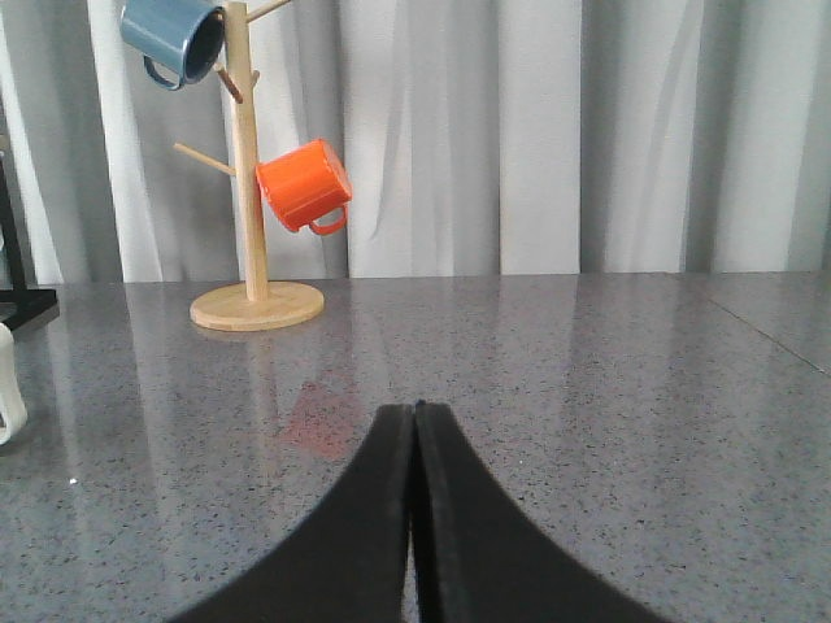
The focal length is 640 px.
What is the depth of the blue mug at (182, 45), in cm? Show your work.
Actual size ≈ 8.1 cm
Endpoints: (129, 45), (222, 45)
Apparent size = 222 - 129 = 93 px
Distance from the camera = focal length × actual size / apparent size = 640 × 8.1 / 93 = 55.7 cm
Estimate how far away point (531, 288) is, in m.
0.720
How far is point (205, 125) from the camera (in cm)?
74.6
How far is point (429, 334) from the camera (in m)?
0.585
